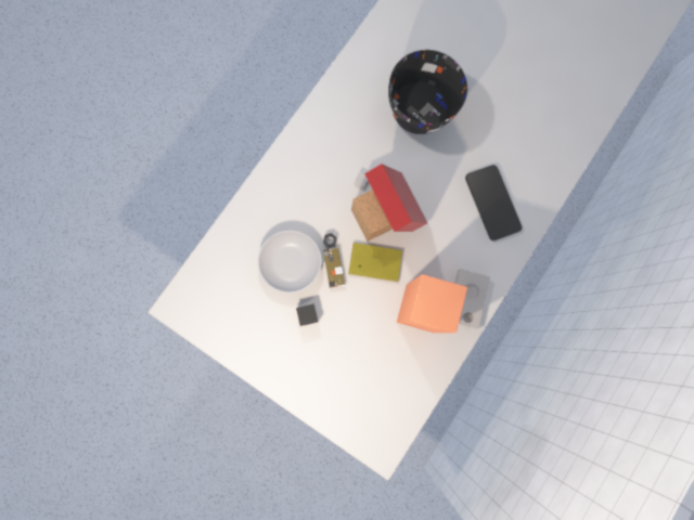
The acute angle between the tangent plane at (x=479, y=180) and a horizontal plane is 0 degrees.
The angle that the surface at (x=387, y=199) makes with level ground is 24 degrees.
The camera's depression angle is 82 degrees.
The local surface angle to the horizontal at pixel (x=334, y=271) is 0 degrees.
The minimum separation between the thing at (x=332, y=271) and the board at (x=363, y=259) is 11 millimeters.
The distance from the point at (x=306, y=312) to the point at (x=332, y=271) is 100 millimeters.
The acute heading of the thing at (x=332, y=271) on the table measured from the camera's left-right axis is 80 degrees.
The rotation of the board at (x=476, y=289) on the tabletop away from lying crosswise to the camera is 76 degrees.
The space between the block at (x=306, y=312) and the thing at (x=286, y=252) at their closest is 29 millimeters.
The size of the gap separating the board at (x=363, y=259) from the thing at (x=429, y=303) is 18 millimeters.
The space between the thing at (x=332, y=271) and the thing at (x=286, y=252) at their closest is 15 millimeters.
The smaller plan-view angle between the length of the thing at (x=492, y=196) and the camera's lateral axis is 70 degrees.
